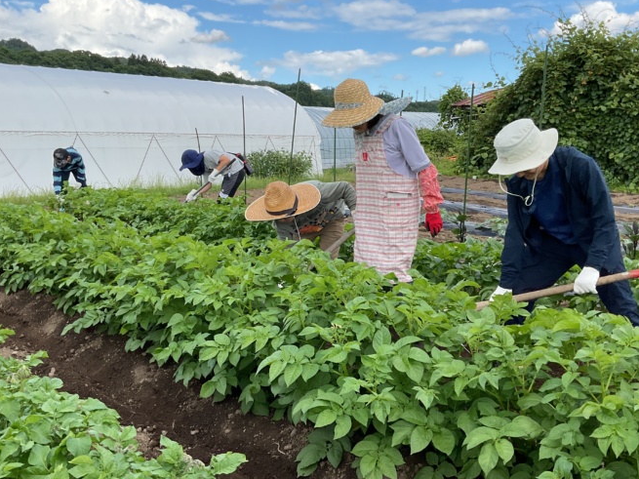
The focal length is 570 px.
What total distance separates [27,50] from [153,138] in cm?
1322

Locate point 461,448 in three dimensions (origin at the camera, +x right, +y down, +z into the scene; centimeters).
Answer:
(55, 80, 217)

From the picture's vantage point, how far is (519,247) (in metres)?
3.12

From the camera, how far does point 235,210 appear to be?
5166 mm

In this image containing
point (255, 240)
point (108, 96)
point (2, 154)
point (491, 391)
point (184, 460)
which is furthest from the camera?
point (108, 96)

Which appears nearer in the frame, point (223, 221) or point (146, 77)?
point (223, 221)

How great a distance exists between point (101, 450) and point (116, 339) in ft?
7.25

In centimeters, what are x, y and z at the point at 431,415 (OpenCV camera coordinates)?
(42, 65, 211)

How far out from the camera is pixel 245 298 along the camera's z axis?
111 inches

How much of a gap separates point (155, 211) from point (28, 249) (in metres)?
1.53

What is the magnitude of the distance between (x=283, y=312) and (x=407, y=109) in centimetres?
2858

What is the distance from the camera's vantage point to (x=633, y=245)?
4100 mm

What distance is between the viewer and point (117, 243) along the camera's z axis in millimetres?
4114

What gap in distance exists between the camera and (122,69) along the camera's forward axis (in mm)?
23577

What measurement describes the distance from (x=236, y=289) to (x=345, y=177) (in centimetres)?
1150

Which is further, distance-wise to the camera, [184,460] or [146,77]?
[146,77]

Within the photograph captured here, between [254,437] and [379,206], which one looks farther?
[379,206]

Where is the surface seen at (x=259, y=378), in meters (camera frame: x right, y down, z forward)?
(-0.29, 0.67, 2.73)

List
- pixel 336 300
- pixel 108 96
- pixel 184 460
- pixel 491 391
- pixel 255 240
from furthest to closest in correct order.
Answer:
pixel 108 96, pixel 255 240, pixel 336 300, pixel 491 391, pixel 184 460

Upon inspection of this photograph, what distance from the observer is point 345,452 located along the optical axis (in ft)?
8.04

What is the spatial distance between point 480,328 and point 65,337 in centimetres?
302

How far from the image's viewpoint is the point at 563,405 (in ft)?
6.24

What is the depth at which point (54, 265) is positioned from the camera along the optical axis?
421cm
